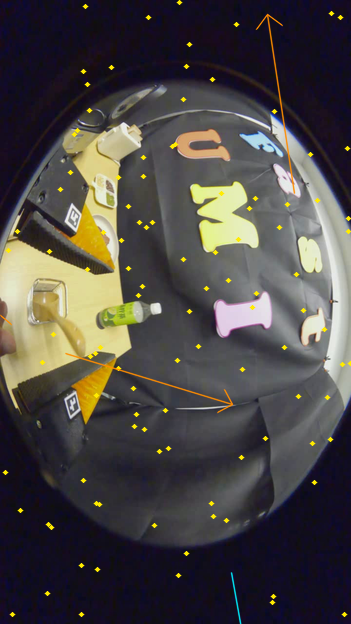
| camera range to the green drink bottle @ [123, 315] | 0.409 metres |
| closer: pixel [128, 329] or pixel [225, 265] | Pixel [225, 265] |
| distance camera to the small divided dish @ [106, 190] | 0.436 metres |
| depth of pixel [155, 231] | 0.641 metres |
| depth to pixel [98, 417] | 0.646 metres |
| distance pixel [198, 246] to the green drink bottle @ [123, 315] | 0.458 metres |
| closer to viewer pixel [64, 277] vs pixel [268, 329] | Pixel [64, 277] |
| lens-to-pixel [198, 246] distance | 0.626 metres |
